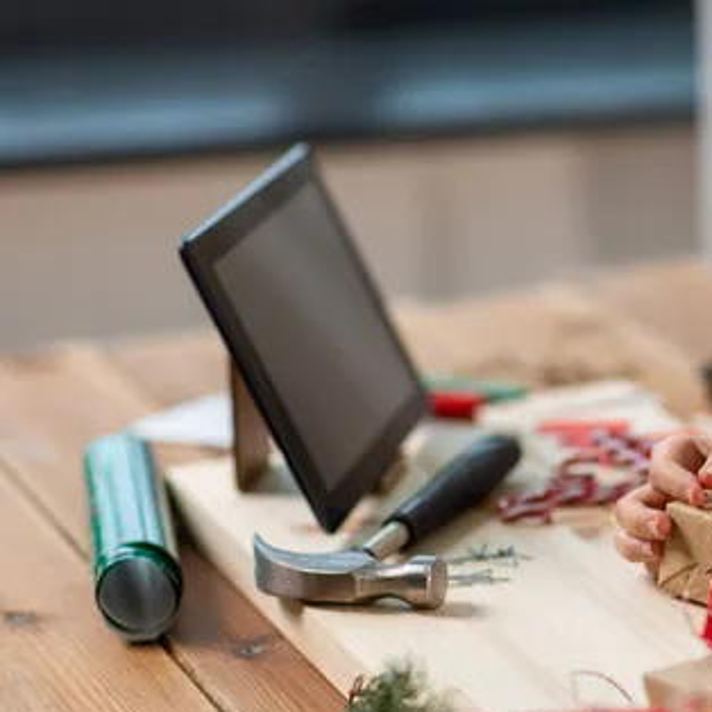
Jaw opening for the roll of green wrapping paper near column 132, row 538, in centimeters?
Approx. 5.3 cm
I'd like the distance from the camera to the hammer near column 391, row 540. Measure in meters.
Approx. 2.005 m
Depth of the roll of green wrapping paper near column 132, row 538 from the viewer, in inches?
Approx. 79.4 in
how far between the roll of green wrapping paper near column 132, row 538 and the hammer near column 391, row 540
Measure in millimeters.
Approx. 166 mm
